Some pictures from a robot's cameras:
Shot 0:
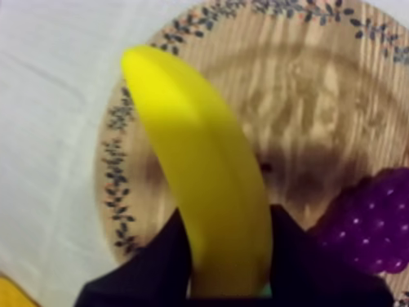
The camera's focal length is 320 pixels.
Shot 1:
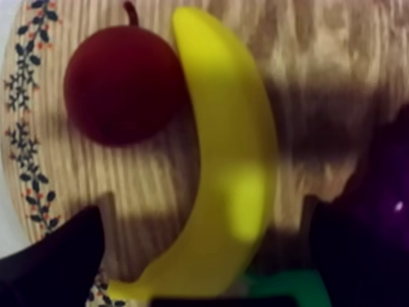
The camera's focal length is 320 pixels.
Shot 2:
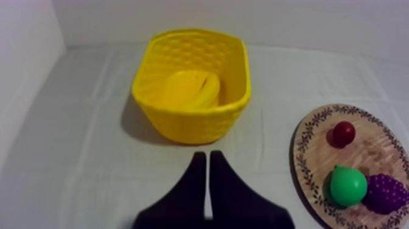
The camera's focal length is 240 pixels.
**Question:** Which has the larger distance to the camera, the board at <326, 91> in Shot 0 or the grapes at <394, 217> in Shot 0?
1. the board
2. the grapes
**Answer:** 1. the board

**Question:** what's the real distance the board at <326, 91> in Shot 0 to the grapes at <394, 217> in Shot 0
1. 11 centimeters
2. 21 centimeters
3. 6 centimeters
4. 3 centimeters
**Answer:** 1. 11 centimeters

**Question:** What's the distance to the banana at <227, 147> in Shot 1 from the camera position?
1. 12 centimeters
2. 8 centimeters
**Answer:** 1. 12 centimeters

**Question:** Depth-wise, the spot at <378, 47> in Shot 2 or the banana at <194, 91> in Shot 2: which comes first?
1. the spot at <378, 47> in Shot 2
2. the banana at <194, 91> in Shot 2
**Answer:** 2. the banana at <194, 91> in Shot 2

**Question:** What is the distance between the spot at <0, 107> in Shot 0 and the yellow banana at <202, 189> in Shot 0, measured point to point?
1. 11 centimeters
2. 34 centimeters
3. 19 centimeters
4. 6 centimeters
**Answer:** 2. 34 centimeters

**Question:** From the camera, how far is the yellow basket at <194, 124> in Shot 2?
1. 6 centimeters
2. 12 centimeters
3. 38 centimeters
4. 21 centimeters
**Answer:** 3. 38 centimeters

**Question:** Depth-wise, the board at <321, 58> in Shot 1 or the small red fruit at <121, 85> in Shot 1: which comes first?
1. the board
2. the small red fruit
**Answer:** 2. the small red fruit

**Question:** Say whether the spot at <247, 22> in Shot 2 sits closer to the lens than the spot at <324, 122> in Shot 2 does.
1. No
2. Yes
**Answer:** 1. No

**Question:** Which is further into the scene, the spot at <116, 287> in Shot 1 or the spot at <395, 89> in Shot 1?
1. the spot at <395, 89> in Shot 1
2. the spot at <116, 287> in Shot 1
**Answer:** 2. the spot at <116, 287> in Shot 1

